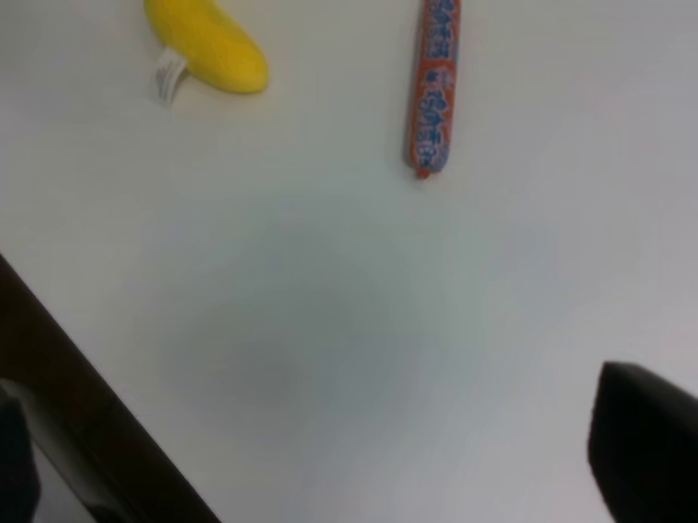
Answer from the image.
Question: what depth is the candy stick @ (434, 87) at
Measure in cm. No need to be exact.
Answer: 43 centimeters.

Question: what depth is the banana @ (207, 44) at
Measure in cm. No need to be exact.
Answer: 45 centimeters.

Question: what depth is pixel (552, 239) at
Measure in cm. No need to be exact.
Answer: 41 centimeters.

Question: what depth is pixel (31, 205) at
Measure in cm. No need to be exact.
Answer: 43 centimeters.

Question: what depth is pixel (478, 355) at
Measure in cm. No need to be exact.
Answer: 38 centimeters.

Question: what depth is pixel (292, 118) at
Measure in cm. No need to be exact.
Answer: 45 centimeters.

